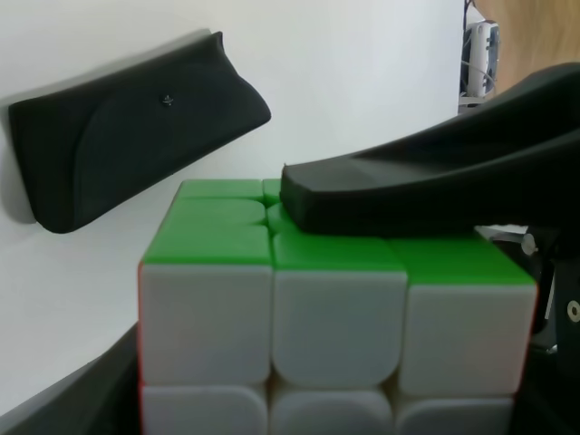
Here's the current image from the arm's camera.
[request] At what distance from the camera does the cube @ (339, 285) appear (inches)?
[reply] I'd estimate 2.9 in.
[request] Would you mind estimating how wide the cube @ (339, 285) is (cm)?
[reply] Roughly 1.8 cm.
